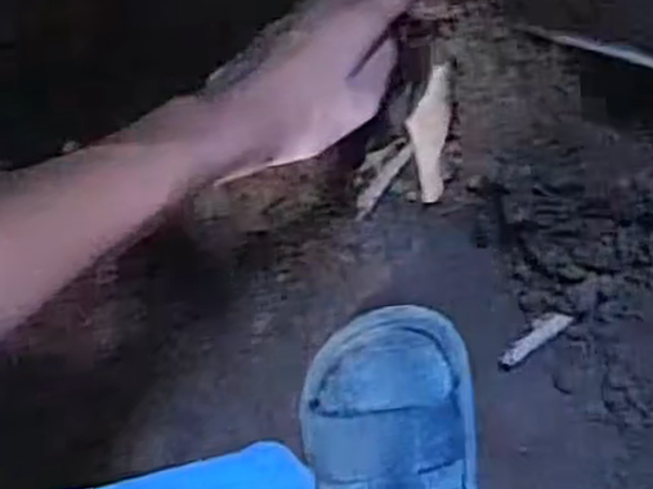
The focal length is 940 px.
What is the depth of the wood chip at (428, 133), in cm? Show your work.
Endpoints: (440, 62), (424, 204)
Real span ≈ 8.9 cm
Span in the image = √((440 − 424)² + (204 − 62)²) = 143 px
Distance from the camera = focal length × real span / span in the image = 940 × 8.9 / 143 = 58.5 cm
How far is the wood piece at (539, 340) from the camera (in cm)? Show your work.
Endpoints: (500, 367), (569, 315)
Real span ≈ 5.7 cm
Span in the image = √((569 − 500)² + (367 − 315)²) = 86 px
Distance from the camera = focal length × real span / span in the image = 940 × 5.7 / 86 = 62.3 cm
